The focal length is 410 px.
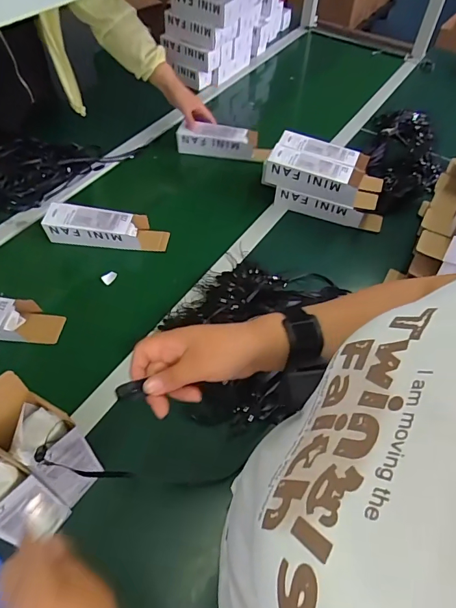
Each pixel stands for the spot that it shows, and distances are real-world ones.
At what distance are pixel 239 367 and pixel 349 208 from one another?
623 mm

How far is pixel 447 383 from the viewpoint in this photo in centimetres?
21.1

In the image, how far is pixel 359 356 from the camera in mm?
269

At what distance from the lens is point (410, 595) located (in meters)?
0.164

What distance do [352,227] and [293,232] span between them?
0.136 meters

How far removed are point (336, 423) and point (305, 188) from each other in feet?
2.379

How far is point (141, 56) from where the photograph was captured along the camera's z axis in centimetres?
102.6

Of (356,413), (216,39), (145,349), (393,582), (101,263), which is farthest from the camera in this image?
(216,39)

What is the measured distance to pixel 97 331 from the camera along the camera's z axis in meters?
0.765

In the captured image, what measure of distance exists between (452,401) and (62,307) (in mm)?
705

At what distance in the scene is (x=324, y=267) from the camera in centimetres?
89.1

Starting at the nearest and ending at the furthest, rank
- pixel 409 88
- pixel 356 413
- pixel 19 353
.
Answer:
1. pixel 356 413
2. pixel 19 353
3. pixel 409 88

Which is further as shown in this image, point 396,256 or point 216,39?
point 216,39

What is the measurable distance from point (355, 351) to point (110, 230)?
0.666m

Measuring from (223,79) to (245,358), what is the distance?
124.1 cm

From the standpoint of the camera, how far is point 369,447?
0.717ft

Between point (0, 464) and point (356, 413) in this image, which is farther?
point (0, 464)

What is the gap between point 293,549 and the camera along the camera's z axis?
7.88 inches

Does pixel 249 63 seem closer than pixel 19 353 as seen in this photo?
No

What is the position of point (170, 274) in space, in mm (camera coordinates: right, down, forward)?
(-160, -82, 1133)

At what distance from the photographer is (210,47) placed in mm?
1195

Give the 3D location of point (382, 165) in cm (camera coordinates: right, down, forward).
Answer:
(39.8, -35.8, 105.3)

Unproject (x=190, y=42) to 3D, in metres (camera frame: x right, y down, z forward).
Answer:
(-0.110, -0.771, 1.202)
